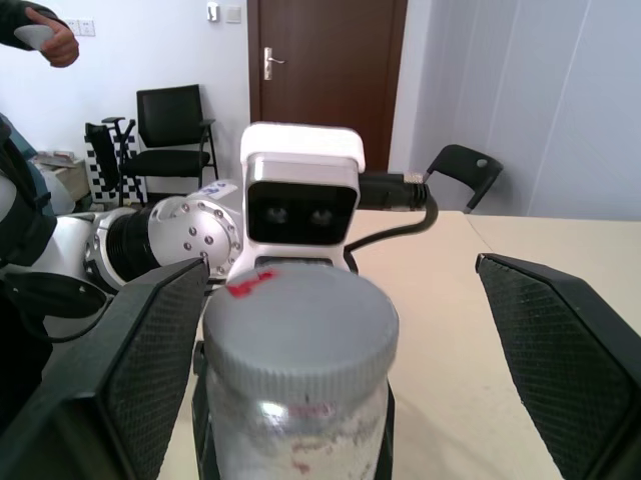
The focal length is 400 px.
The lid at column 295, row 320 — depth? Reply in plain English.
8.8 cm from the camera.
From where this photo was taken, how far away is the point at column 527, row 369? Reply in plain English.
Looks like 7.9 cm.
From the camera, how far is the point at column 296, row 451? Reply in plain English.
About 8.0 cm.
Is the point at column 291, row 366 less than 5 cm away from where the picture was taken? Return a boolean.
False
